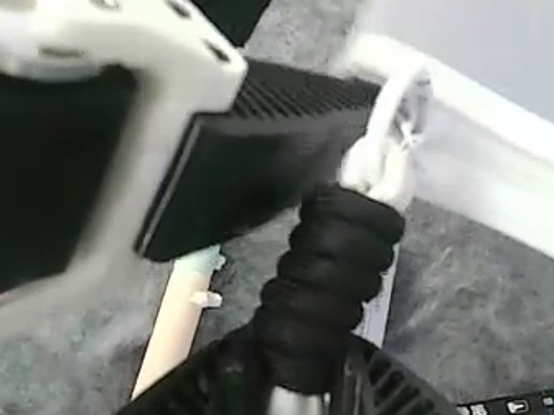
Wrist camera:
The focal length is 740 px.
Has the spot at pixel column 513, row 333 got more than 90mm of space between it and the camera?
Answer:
yep
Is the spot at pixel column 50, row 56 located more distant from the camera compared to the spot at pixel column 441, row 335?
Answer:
nope
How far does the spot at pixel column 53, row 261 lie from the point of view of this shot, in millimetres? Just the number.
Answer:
92
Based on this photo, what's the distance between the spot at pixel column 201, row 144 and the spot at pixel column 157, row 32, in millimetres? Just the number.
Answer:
15
